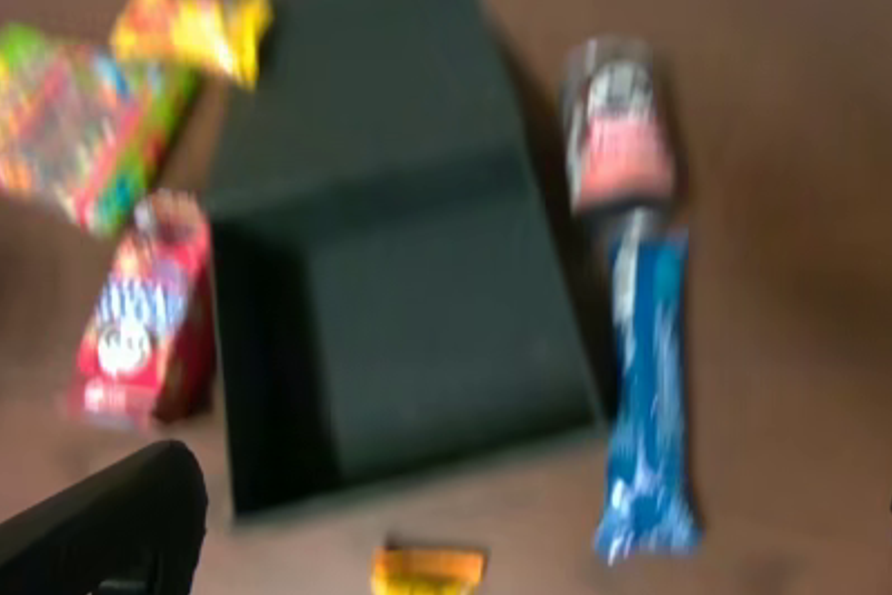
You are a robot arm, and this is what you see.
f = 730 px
What lateral correction lines the TCP up with the red packet in millimeters? Reply in plain English.
It comes to 239 mm to the left.
how far do I still have to push forward to be even with the red packet
Use millimeters. Reply in plain English.
293 mm along the approach axis.
